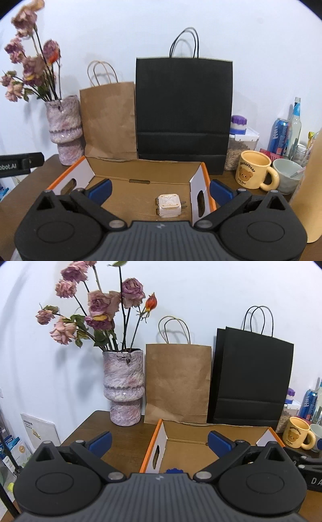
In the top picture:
width across the white plug adapter at pixel (170,205):
4.4 cm.
the yellow bear mug at pixel (254,173)/the white plug adapter at pixel (170,205) farther from lens:
The yellow bear mug.
